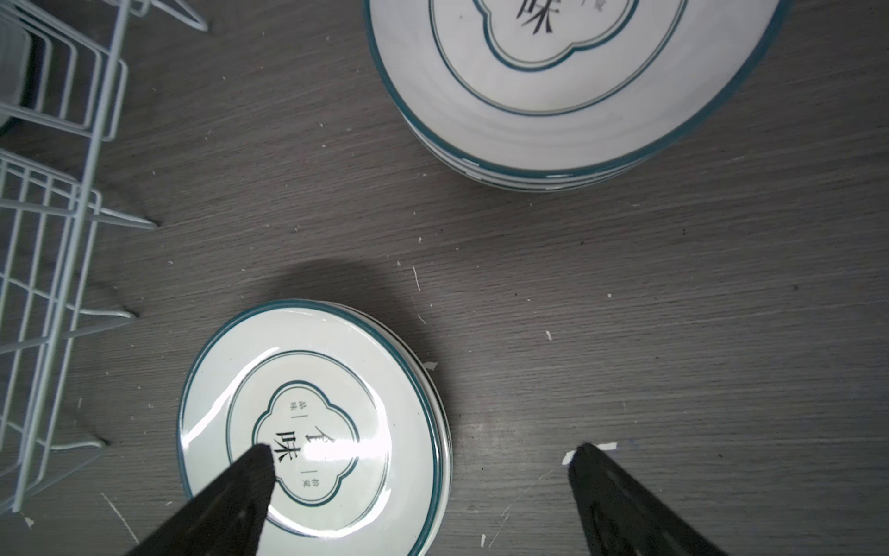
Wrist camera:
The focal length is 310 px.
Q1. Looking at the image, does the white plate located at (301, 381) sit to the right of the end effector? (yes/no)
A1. No.

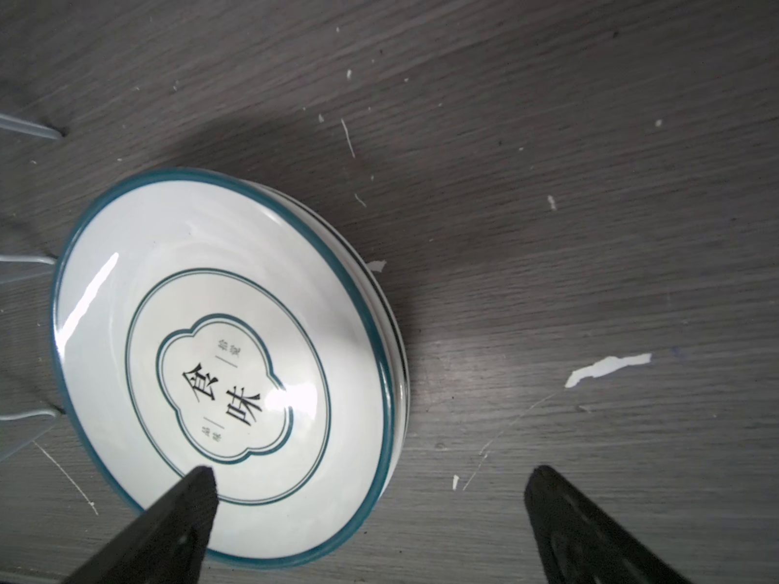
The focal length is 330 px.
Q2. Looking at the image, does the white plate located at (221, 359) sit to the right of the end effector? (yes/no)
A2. No.

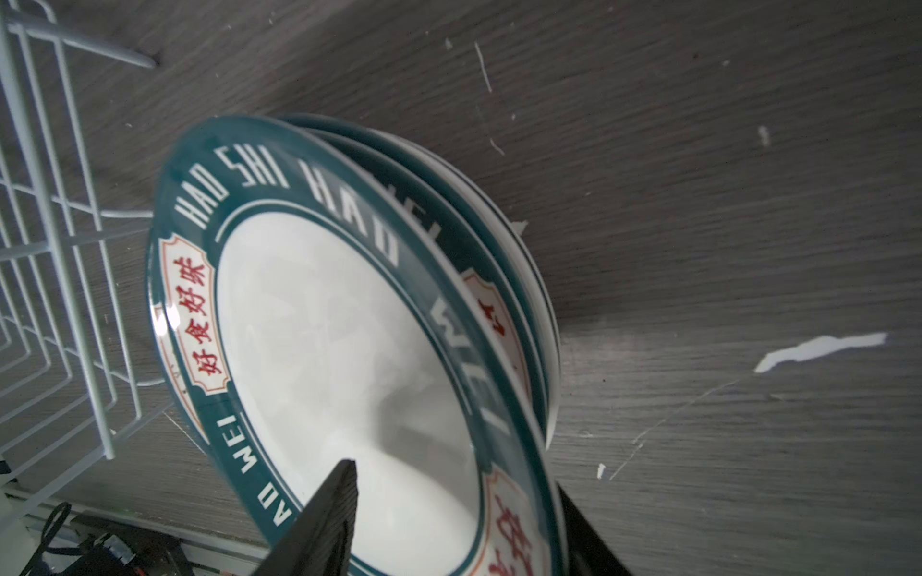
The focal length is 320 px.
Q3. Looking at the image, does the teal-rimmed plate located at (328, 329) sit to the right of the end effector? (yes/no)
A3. No.

